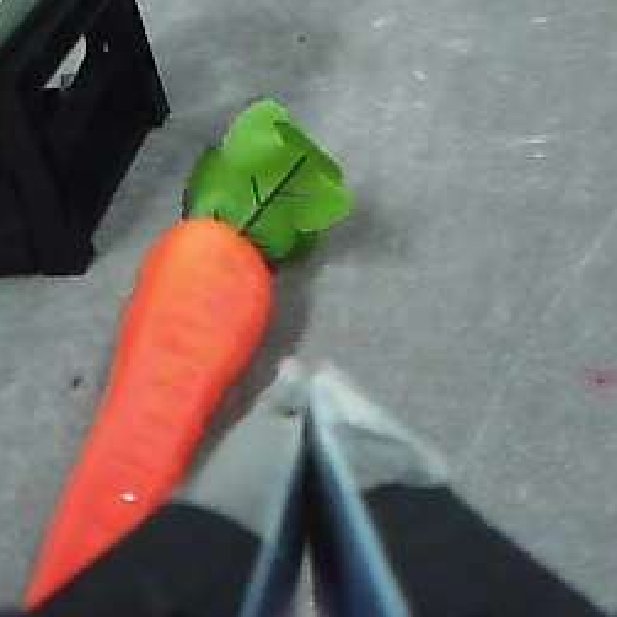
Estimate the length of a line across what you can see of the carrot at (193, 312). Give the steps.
True size ≈ 14.6 cm
Edge pixels: (35, 568), (303, 136)
Apparent size = sqrt((303 - 35)^2 + (568 - 136)^2) = 508 px
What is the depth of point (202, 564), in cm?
8.6
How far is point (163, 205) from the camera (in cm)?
43.2
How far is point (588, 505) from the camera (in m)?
0.271
